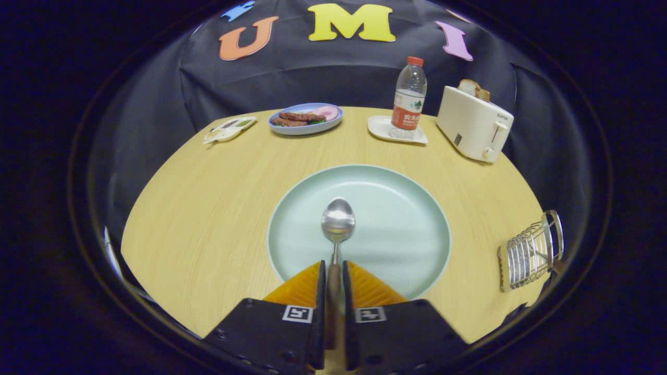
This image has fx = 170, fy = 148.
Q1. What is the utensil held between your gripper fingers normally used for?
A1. It is normally used for scooping, stirring or eating food.

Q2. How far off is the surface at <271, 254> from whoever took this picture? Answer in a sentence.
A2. Relative to the camera, the surface at <271, 254> sits at a depth of 13.6 centimeters.

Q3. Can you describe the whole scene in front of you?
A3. My gripper is over a light wooden table, holding a spoon above a large pale green plate. Further back are a plate of sausages, a bottle with a red cap and label, and a toaster with bread in it, while a metal wire rack stands on the right. Behind the table hangs a dark cloth with large colourful letters on it.

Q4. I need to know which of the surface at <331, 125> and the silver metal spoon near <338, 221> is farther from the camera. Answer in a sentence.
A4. Of the surface at <331, 125> and the silver metal spoon near <338, 221>, the more distant from the viewpoint is the surface at <331, 125>.

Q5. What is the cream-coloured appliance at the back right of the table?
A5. A toaster

